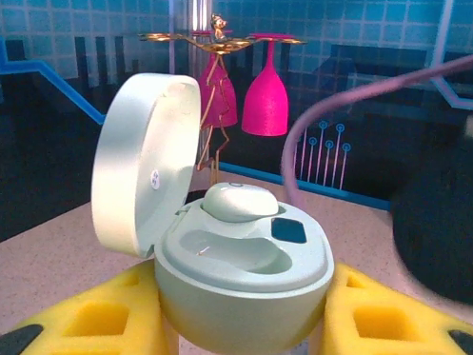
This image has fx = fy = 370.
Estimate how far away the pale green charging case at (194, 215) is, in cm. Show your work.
True size: about 5.6 cm
Opposite edges: (107, 114), (301, 340)
Apparent size = sqrt((301 - 107)^2 + (340 - 114)^2) = 298 px
Depth = focal length * true size / apparent size = 370 * 5.6 / 298 = 7.0 cm
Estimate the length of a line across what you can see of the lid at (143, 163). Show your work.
True size: about 3.8 cm
Opposite edges: (124, 253), (164, 74)
Apparent size = sqrt((164 - 124)^2 + (253 - 74)^2) = 183 px
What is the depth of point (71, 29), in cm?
59.9
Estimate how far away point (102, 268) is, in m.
0.50
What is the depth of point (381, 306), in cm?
6.7
